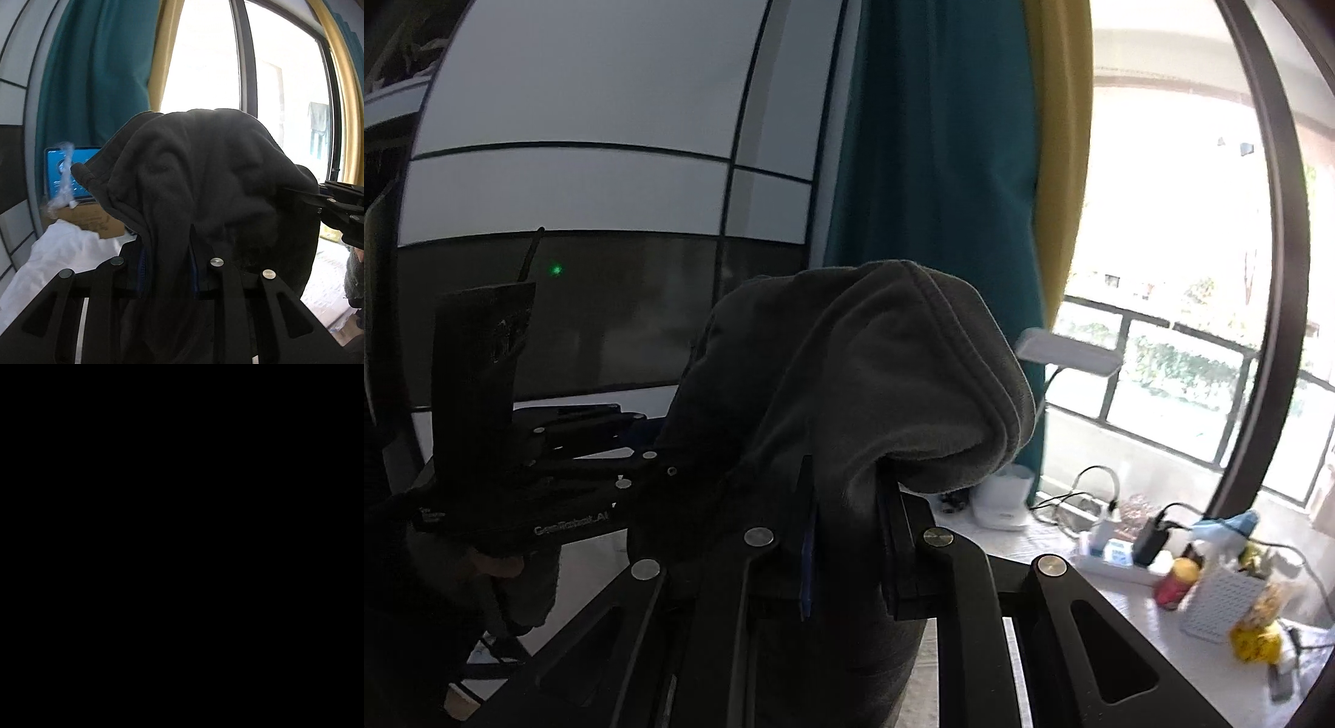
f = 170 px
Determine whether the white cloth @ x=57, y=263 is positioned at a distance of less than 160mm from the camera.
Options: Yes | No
No
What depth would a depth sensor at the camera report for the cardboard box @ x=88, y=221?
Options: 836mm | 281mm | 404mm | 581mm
404mm
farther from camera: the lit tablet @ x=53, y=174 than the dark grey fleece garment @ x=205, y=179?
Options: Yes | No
Yes
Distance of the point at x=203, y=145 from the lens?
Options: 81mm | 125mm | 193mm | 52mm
125mm
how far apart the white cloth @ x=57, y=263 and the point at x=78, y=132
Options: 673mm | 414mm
414mm
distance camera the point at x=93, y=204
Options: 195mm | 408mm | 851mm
408mm
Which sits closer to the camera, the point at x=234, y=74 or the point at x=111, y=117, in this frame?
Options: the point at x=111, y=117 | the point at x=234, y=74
the point at x=111, y=117
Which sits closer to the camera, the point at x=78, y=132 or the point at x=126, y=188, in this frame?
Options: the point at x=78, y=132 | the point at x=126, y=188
the point at x=126, y=188
